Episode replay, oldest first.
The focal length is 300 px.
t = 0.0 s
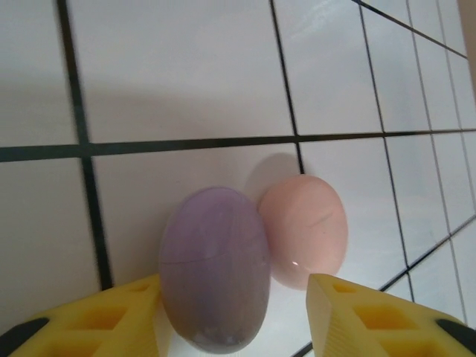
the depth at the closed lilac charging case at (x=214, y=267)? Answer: 7.0cm.
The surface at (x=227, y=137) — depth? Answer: 12.3cm.
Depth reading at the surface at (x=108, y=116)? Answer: 9.4cm.
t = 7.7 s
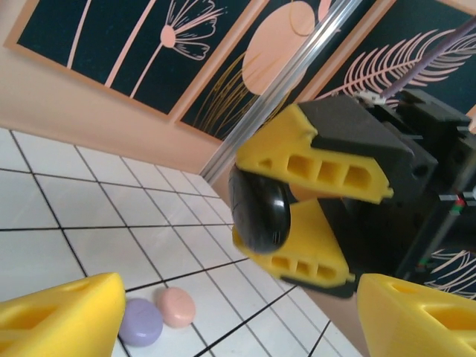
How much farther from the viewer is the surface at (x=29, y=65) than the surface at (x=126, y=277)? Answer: 6.9cm.
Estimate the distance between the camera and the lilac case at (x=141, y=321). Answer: 29.1cm.
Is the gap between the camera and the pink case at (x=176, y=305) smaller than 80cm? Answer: Yes.
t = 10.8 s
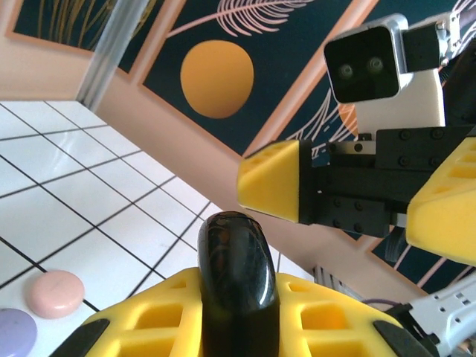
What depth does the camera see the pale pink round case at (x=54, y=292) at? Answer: 28.4cm.
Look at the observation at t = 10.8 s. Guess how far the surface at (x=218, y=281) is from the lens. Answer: 7.1cm.
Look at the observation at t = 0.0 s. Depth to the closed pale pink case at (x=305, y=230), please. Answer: 11.7cm.
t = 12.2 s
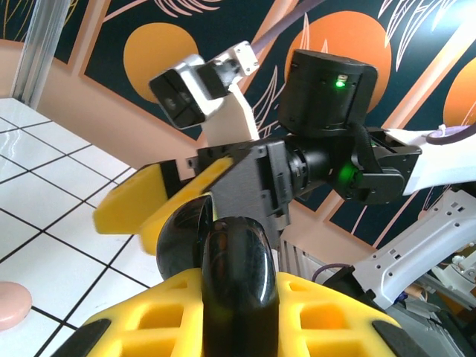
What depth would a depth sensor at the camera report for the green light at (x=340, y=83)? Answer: 21.8cm.
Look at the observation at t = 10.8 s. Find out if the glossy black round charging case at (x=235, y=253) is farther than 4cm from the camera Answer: Yes.
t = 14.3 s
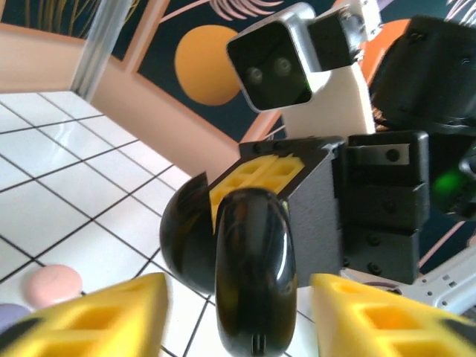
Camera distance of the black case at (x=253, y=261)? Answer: 6.4cm.
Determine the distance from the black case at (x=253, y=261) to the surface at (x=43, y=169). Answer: 47.6cm.
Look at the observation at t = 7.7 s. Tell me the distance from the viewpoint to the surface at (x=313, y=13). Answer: 75.5cm.
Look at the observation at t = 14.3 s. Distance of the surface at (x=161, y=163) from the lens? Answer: 65.7cm.
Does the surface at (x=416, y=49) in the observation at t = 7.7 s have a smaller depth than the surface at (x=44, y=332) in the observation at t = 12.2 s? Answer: No.
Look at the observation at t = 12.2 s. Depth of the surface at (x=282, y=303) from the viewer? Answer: 7.2cm.
